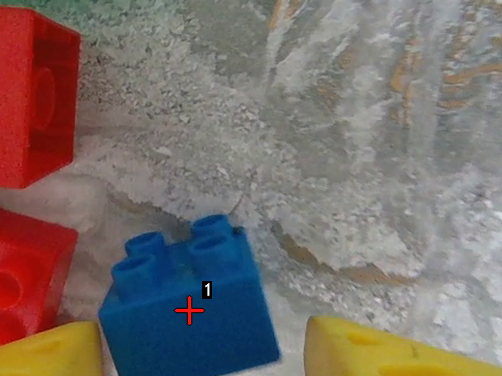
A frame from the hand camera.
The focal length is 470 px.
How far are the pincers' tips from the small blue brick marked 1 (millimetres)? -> 12 mm
